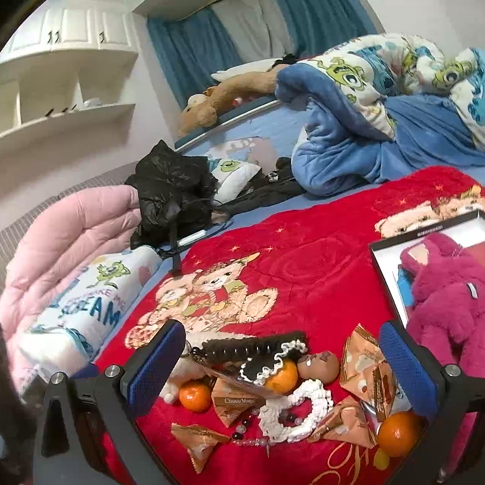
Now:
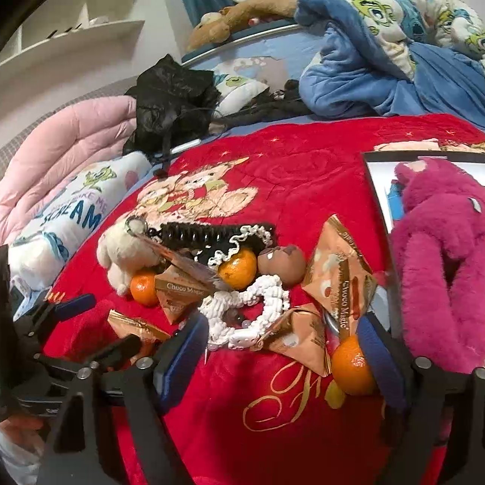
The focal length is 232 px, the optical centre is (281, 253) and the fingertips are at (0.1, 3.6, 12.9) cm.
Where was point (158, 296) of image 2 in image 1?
[216, 408]
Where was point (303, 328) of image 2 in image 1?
[350, 419]
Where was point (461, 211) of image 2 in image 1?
[462, 302]
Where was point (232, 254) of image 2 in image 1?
[277, 369]
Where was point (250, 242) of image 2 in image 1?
[290, 354]
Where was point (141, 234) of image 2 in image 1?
[187, 356]
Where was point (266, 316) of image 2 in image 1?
[316, 414]
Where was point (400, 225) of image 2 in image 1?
[413, 319]
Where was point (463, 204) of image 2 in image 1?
[463, 294]
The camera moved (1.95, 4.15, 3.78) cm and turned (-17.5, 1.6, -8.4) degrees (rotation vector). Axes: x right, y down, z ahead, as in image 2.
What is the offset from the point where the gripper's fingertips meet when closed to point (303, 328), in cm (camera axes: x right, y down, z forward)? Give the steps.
Same point in image 1: (350, 419)
Lens distortion: too large to triangulate
Depth by eye ≈ 13.3 cm
Right of the camera = (x − centre x) × depth / focal length = (303 − 281) × 13.3 / 232 = 1.3 cm
Down from the camera = (y − centre y) × depth / focal length = (328 − 253) × 13.3 / 232 = 4.3 cm
Offset = (right, down, depth) − fingertips = (1.3, 4.3, 13.3) − (0.1, 3.6, 12.9) = (1.2, 0.7, 0.4) cm
Would the fingertips close on that exact spot? yes
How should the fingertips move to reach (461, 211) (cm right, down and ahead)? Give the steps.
Same point in image 1: (462, 302)
Lens distortion: too large to triangulate
Depth by eye ≈ 11.5 cm
Right of the camera ≈ 11.7 cm
Down from the camera ≈ -2.7 cm
Offset = (right, down, depth) − fingertips = (11.7, -2.7, 11.5) − (0.1, 3.6, 12.9) = (11.6, -6.3, -1.4) cm
Would the fingertips close on that exact spot? no
